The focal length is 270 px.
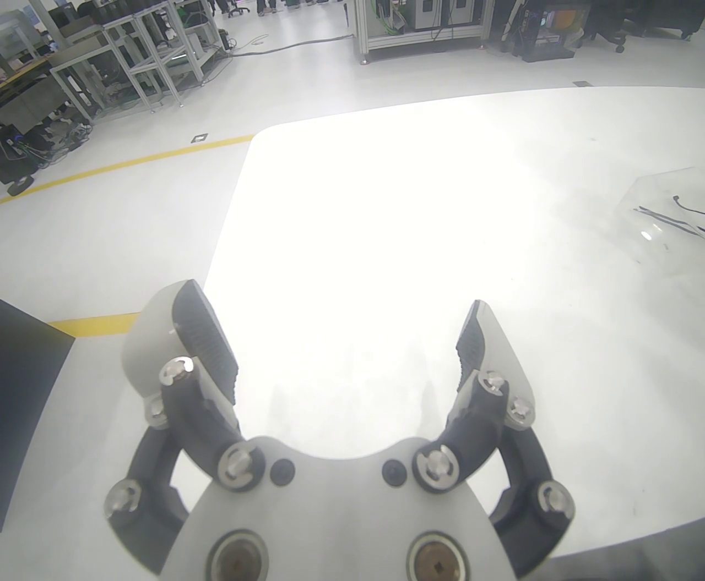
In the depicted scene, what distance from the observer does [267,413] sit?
203mm

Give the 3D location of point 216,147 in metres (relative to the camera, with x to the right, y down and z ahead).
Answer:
(-0.987, -1.127, 2.028)

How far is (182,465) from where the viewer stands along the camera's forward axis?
18.7cm

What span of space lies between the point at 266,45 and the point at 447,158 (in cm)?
447.7

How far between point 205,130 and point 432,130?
2.520 metres

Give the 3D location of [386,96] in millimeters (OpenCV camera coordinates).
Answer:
(360, -1576, 2090)

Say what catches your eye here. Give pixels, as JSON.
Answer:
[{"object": "sheet", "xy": [661, 220]}]

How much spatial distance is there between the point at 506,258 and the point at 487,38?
11.071 feet

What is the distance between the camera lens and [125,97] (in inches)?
121.39

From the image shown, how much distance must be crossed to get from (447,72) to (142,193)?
2665 millimetres

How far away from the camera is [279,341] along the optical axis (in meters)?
0.237

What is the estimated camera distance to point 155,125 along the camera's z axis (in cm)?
248.1

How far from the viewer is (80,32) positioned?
2.339m

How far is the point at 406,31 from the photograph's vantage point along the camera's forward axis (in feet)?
7.747

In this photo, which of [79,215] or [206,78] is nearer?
[79,215]

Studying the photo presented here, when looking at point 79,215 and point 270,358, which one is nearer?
point 270,358

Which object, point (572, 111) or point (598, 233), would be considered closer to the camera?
point (598, 233)

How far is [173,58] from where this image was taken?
2.645 metres
